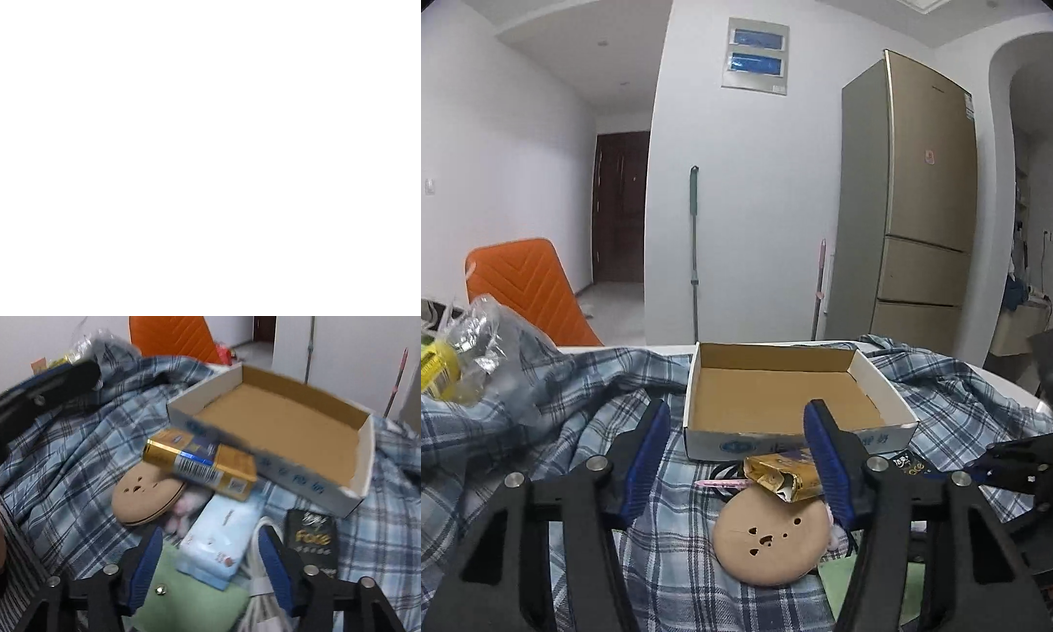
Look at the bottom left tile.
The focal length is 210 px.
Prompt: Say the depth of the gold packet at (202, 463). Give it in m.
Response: 0.147 m

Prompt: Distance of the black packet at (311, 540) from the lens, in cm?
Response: 14.2 cm

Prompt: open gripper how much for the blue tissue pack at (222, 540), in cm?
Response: 4.1 cm

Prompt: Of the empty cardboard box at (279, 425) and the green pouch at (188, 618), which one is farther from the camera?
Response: the empty cardboard box

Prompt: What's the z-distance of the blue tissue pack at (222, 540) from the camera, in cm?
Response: 13.7 cm

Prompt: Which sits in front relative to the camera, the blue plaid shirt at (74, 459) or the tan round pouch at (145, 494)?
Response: the tan round pouch

